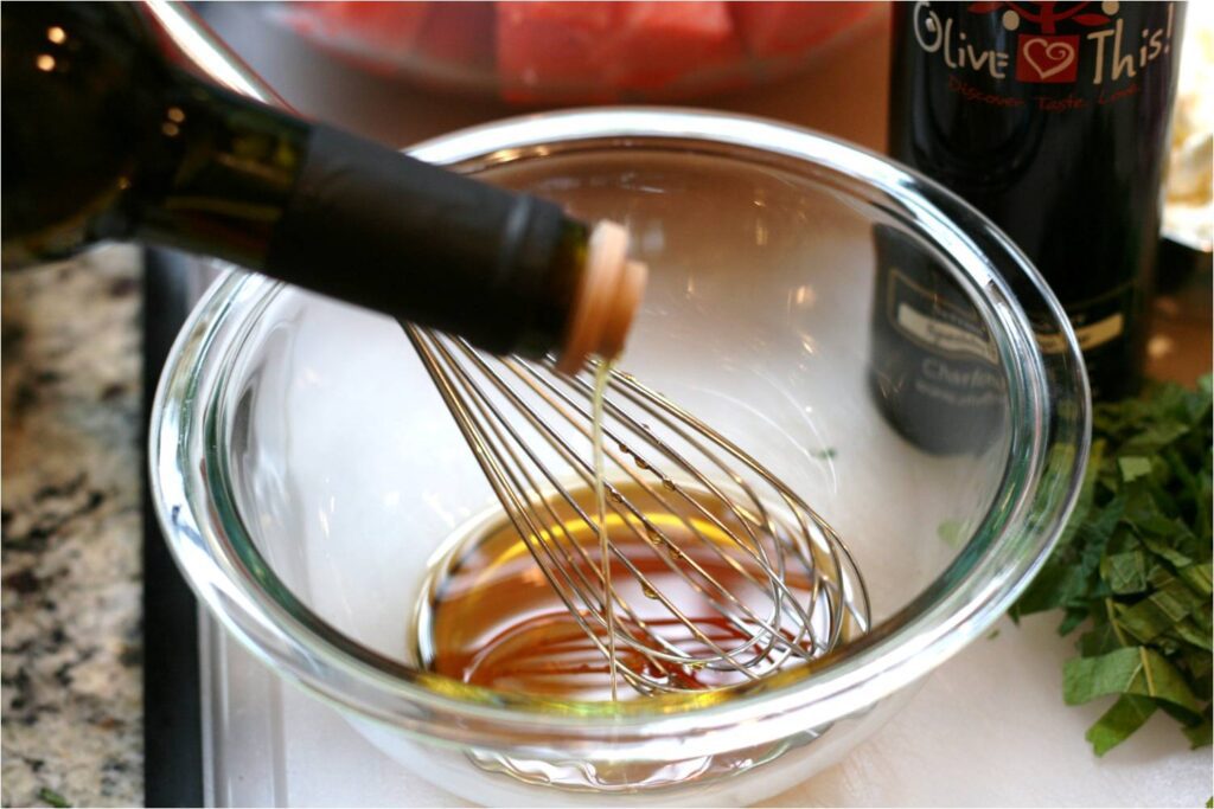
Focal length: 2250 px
| breadth of the metal whisk | 5.5cm. |
| length of the bowl rim | 18.7cm. |
| the mint leaf seen at column 1126, row 678 z-depth | 51.7cm. |
